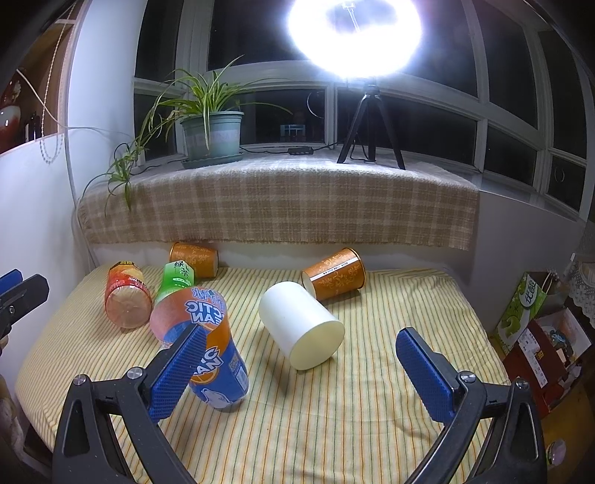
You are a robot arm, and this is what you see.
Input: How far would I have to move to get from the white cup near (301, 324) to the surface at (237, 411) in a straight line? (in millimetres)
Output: 122 mm
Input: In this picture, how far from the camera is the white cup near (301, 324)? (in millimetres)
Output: 228 mm
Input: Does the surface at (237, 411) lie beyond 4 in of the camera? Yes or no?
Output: Yes
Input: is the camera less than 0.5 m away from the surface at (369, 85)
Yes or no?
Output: Yes
